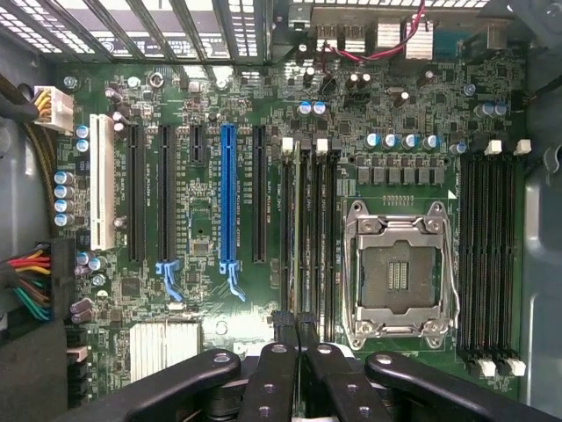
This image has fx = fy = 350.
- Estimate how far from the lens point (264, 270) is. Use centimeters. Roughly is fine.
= 24
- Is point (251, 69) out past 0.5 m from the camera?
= no
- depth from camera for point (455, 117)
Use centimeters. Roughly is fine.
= 24
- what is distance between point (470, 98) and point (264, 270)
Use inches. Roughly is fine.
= 7
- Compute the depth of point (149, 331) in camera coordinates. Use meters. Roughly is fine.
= 0.23
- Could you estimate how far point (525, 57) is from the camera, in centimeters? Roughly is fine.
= 24
